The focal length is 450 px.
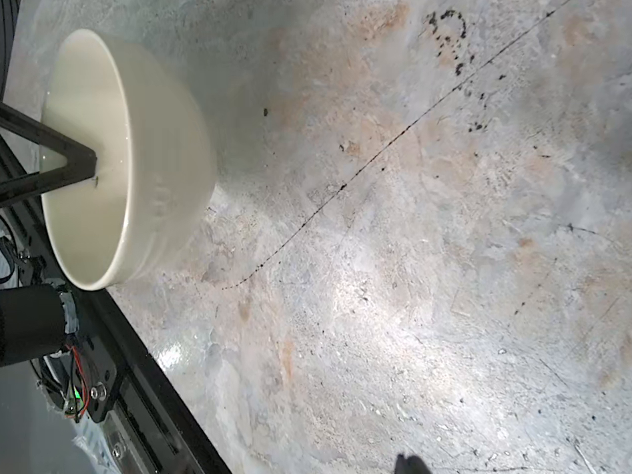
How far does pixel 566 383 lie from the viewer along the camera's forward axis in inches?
7.34

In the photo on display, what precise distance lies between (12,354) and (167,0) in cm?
29.5

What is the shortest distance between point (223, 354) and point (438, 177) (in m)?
0.181

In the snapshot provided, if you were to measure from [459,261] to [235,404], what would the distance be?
0.176 meters

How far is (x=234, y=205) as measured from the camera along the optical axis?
29.1 centimetres

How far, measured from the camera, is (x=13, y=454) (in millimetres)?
532

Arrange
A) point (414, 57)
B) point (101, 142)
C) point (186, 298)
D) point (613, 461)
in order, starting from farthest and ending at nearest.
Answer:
point (186, 298) > point (101, 142) > point (414, 57) > point (613, 461)

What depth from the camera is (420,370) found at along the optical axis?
22.2cm

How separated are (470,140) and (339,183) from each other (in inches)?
2.75

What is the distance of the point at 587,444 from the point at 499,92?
0.136 metres

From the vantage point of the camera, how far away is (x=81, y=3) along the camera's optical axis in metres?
0.391

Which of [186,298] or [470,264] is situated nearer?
[470,264]

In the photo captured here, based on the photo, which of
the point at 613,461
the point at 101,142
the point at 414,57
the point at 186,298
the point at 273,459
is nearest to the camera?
the point at 613,461

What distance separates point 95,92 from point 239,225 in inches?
4.37

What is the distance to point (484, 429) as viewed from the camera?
206 mm

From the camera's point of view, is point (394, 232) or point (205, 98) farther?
point (205, 98)

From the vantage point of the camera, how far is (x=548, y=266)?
7.37 inches

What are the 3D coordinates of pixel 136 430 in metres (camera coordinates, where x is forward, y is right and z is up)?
(0.371, -0.150, -0.150)

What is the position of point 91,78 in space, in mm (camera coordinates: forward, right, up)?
(237, -123, 81)

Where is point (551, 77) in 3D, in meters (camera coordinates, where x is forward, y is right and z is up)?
(0.182, 0.093, 0.059)

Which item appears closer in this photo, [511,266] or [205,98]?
[511,266]

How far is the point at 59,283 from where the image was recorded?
0.413m

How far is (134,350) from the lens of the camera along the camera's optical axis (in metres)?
0.366
